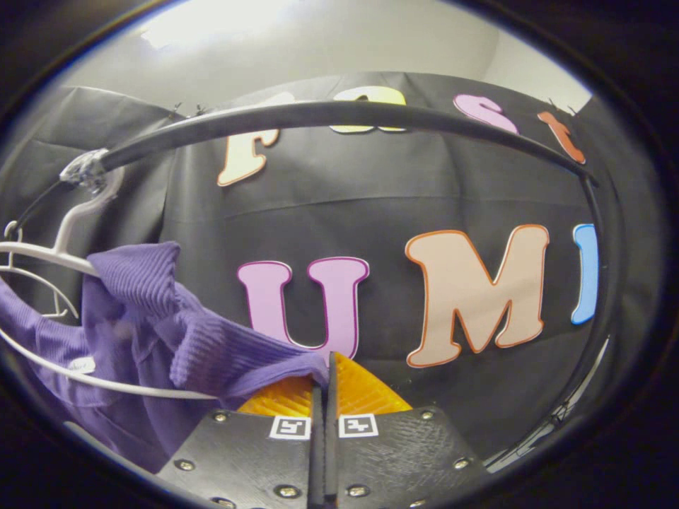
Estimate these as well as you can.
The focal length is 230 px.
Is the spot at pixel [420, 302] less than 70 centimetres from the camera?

yes

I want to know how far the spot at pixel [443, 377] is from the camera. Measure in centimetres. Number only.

37.9

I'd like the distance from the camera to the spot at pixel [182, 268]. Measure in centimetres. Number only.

50.3

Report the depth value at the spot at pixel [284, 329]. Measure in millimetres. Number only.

440

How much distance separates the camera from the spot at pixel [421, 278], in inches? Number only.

15.8

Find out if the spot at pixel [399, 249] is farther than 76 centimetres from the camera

no

